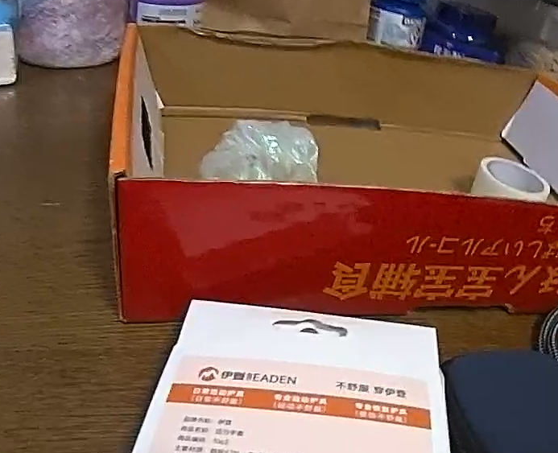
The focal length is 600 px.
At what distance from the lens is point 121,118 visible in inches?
9.71

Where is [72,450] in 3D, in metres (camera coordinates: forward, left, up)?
(0.191, 0.073, -0.076)

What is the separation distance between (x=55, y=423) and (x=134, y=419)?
0.03 m

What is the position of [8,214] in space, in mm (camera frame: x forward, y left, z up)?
(309, 148, 12)

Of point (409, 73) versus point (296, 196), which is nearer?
point (296, 196)

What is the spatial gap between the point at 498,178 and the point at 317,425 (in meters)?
0.27

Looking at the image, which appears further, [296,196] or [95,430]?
[296,196]

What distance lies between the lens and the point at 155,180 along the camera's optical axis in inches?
8.26

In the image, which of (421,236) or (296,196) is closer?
(296,196)

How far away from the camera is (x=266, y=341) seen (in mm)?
205

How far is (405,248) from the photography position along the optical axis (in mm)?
248

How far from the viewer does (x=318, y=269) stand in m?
0.25

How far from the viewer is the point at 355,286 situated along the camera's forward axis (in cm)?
25.7

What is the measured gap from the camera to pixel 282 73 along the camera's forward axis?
43.2cm

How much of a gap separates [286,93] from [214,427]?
316 millimetres

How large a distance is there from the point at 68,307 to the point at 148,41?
8.68 inches

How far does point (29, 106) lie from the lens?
43.4 centimetres

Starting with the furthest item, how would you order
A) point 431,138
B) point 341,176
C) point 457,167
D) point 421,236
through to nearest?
point 431,138
point 457,167
point 341,176
point 421,236

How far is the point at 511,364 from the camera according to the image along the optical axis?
22.0 centimetres

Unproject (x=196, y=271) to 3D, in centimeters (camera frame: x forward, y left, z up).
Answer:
(23.7, 3.3, -1.7)

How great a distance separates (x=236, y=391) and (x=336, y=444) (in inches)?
1.46

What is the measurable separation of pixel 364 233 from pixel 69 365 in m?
0.13

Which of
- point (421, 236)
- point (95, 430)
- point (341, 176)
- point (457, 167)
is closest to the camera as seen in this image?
point (95, 430)
